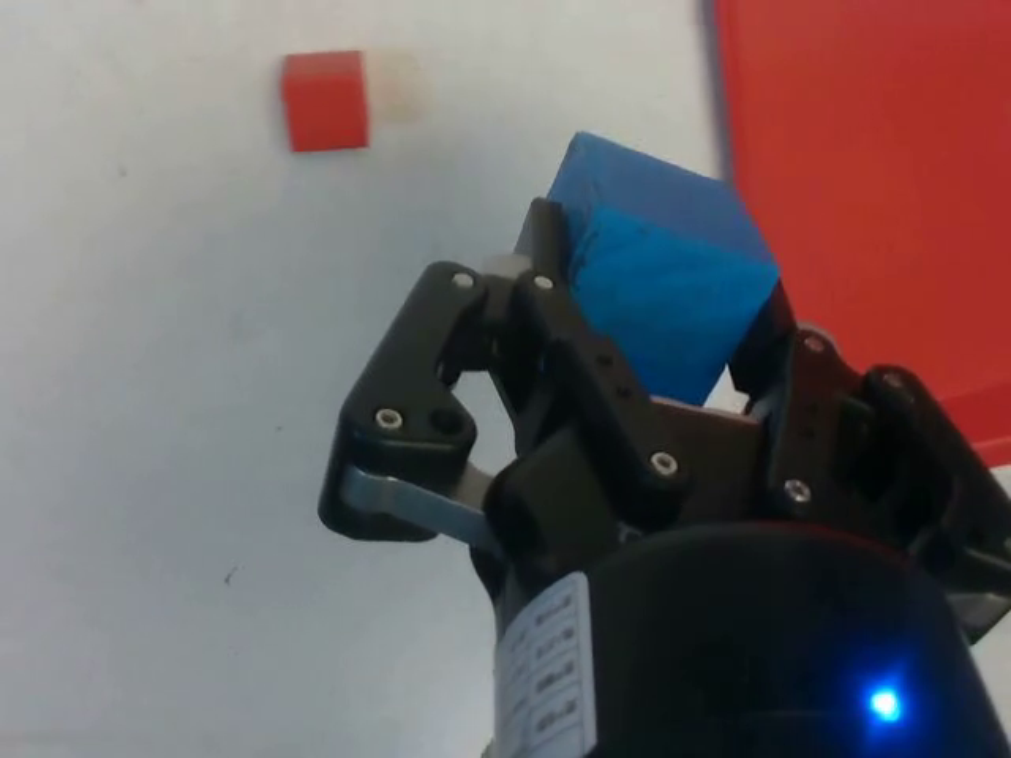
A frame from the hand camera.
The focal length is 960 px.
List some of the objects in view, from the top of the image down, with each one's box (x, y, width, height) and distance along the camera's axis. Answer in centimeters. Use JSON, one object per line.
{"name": "red tray", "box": [716, 0, 295, 464], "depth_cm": 42.0}
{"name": "red cube", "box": [281, 51, 89, 101], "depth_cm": 35.7}

